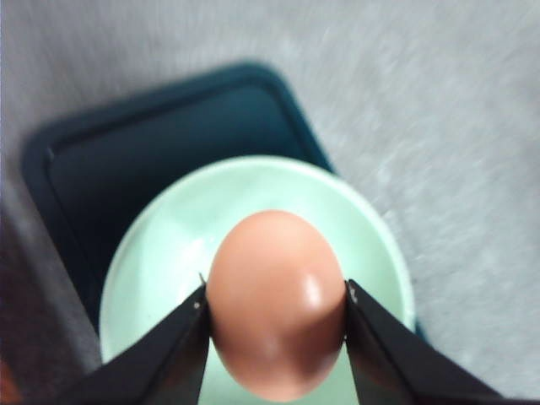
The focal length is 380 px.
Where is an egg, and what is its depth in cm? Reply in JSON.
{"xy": [276, 284], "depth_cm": 9.9}
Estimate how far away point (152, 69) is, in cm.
23.9
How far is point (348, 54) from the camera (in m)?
0.28
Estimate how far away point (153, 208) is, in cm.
16.3
